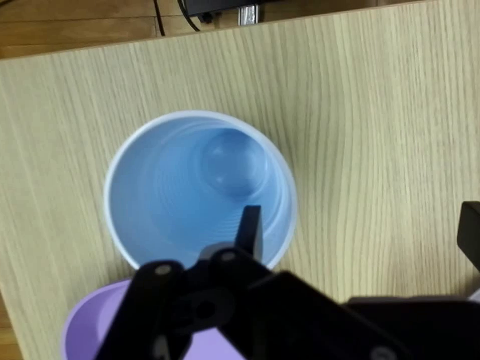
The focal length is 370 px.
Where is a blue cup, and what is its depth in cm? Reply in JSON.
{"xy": [198, 166], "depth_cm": 28.4}
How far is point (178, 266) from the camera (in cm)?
11.0
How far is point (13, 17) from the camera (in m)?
0.932
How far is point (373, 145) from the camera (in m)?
0.291
